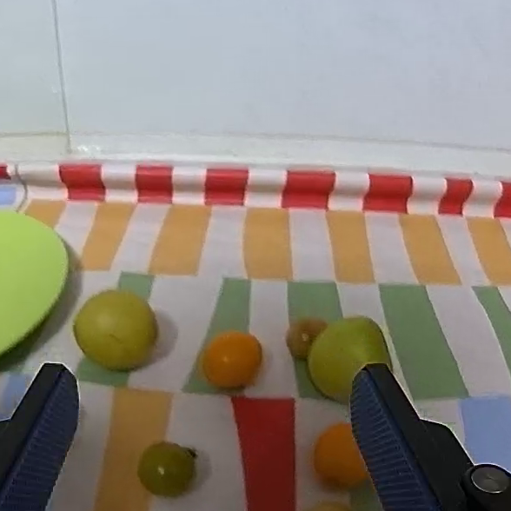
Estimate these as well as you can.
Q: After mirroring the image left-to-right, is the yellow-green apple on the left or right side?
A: right
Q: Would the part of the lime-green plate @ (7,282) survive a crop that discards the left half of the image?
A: no
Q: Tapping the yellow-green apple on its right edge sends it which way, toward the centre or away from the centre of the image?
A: away from the centre
